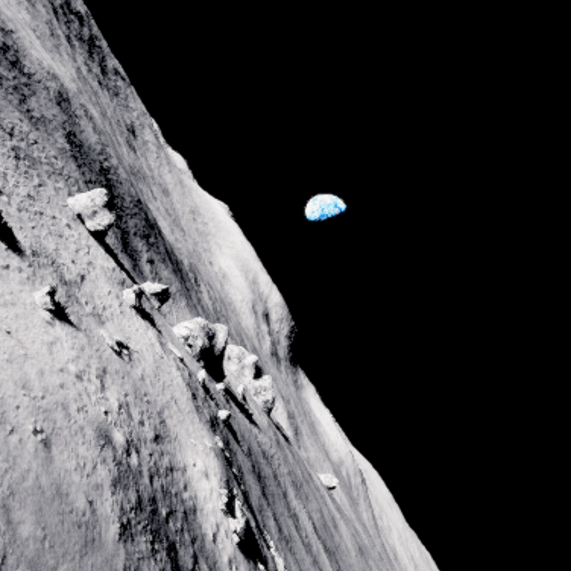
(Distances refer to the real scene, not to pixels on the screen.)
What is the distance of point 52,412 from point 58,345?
8140 mm

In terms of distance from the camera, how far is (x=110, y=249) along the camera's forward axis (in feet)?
211

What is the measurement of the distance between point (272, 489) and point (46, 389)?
2211 inches

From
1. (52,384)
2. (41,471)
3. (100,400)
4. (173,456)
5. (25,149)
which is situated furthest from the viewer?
(25,149)

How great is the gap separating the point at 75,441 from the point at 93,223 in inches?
1714

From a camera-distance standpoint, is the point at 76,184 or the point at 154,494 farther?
the point at 76,184

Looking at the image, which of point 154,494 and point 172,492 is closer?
point 154,494

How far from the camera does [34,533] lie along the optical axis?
13154 millimetres

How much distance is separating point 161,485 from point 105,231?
132ft

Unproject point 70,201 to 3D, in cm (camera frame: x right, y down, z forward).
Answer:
(-2648, -1042, 5706)

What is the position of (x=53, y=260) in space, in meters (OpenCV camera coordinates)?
(-19.00, -2.14, 38.30)

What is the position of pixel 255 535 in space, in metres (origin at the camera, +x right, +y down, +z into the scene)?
(-2.56, 19.16, 39.30)

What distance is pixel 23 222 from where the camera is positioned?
3894 centimetres

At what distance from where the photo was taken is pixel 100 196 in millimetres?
58098

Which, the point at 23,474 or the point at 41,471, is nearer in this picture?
the point at 23,474

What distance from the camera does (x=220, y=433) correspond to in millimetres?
52873

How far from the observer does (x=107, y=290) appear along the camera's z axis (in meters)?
47.1

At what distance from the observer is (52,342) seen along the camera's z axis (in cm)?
2589

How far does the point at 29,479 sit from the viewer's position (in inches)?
569

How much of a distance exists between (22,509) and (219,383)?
67.9 metres

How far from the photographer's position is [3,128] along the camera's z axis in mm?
49924

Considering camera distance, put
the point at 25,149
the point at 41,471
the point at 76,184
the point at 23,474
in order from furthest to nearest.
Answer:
the point at 76,184 > the point at 25,149 > the point at 41,471 > the point at 23,474

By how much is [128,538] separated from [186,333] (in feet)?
175
